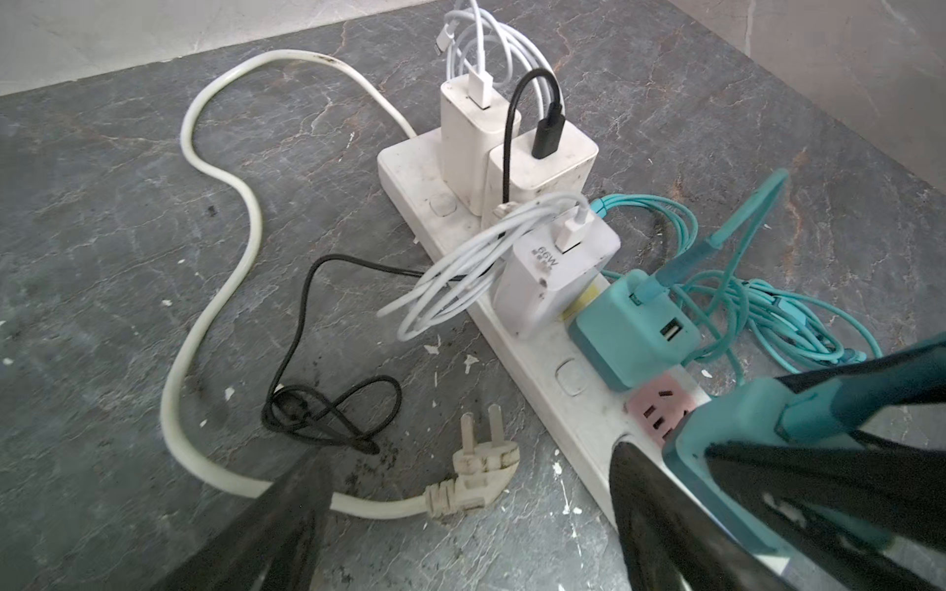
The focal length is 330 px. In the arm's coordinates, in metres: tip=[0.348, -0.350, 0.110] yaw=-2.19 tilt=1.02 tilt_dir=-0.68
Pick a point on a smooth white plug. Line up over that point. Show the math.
Smooth white plug: at (488, 462)
Spot straight below the gripper: (456, 480)
Error right in the picture ≈ 0.016 m
Error up in the picture ≈ 0.007 m
Picture right, in the arm's axes = (cos(yaw), sin(yaw)) = (cos(-2.19), sin(-2.19)) = (-0.580, -0.814)
Picture up, in the arm's axes = (-sin(yaw), cos(yaw)) = (0.814, -0.580)
Move = error right * picture right + error up * picture up = 0.016 * (-0.580, -0.814) + 0.007 * (0.814, -0.580) = (-0.004, -0.017) m
Target = tip + move = (0.348, -0.350) + (-0.004, -0.017) = (0.344, -0.367) m
Length of the move = sqrt((-0.004)^2 + (-0.017)^2) = 0.017 m
Already lined up (within 0.02 m)? 0.017 < 0.02, so yes
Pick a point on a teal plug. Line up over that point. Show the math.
Teal plug: at (635, 339)
Spot straight below the gripper: (456, 480)
Error right in the picture ≈ 0.075 m
Error up in the picture ≈ 0.048 m
Picture right, in the arm's axes = (cos(yaw), sin(yaw)) = (cos(-2.19), sin(-2.19)) = (-0.580, -0.814)
Picture up, in the arm's axes = (-sin(yaw), cos(yaw)) = (0.814, -0.580)
Move = error right * picture right + error up * picture up = 0.075 * (-0.580, -0.814) + 0.048 * (0.814, -0.580) = (-0.004, -0.089) m
Target = tip + move = (0.348, -0.350) + (-0.004, -0.089) = (0.344, -0.439) m
Length of the move = sqrt((-0.004)^2 + (-0.089)^2) = 0.089 m
Already lined up (within 0.02 m)? 0.089 >= 0.02, so no
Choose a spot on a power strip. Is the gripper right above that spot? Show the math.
Power strip: at (579, 409)
Spot straight below the gripper: (456, 480)
Error right in the picture ≈ 0.062 m
Error up in the picture ≈ 0.029 m
Picture right, in the arm's axes = (cos(yaw), sin(yaw)) = (cos(-2.19), sin(-2.19)) = (-0.580, -0.814)
Picture up, in the arm's axes = (-sin(yaw), cos(yaw)) = (0.814, -0.580)
Move = error right * picture right + error up * picture up = 0.062 * (-0.580, -0.814) + 0.029 * (0.814, -0.580) = (-0.012, -0.067) m
Target = tip + move = (0.348, -0.350) + (-0.012, -0.067) = (0.336, -0.417) m
Length of the move = sqrt((-0.012)^2 + (-0.067)^2) = 0.068 m
Lined up (within 0.02 m)? 0.068 >= 0.02, so no
